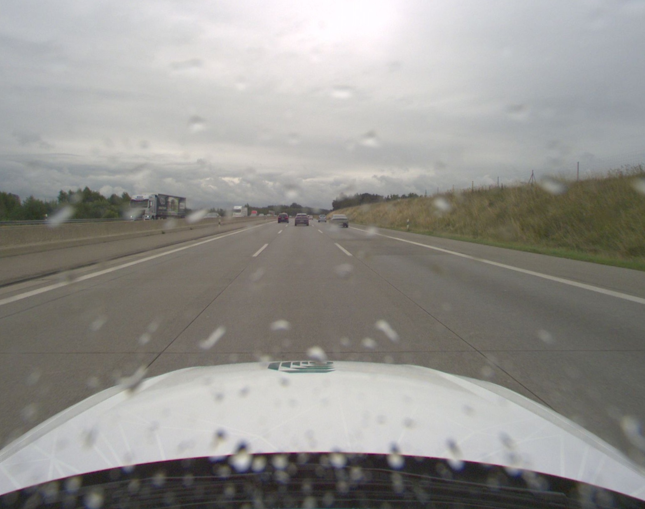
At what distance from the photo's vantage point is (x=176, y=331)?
17.0 ft

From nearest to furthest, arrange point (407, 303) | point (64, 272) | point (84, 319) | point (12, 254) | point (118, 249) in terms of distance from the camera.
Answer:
1. point (84, 319)
2. point (407, 303)
3. point (64, 272)
4. point (12, 254)
5. point (118, 249)

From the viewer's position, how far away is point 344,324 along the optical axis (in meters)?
5.60

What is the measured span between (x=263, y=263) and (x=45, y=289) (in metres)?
5.61

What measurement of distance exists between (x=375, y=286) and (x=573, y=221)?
53.9ft

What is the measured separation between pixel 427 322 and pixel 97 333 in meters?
4.34

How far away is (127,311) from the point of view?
630 cm

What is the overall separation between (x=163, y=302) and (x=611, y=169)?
79.4 feet

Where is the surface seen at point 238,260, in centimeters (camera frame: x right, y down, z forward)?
(-280, 17, 1305)

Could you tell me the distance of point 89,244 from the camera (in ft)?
52.4

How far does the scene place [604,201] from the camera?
2037 cm

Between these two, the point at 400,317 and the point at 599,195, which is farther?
the point at 599,195

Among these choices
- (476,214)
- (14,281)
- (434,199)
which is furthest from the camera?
(434,199)

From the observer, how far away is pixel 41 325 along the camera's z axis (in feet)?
18.1

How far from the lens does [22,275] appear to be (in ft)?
31.1

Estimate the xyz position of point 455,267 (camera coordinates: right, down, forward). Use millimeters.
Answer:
(3557, 300, 11246)

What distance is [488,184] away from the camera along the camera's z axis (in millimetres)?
37436

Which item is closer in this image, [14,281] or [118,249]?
[14,281]

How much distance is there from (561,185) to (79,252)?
2611cm

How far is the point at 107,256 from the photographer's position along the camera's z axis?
13824mm

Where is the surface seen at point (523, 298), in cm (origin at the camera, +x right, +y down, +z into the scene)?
(345, 72, 732)

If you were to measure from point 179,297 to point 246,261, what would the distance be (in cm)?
530

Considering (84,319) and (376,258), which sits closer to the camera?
(84,319)
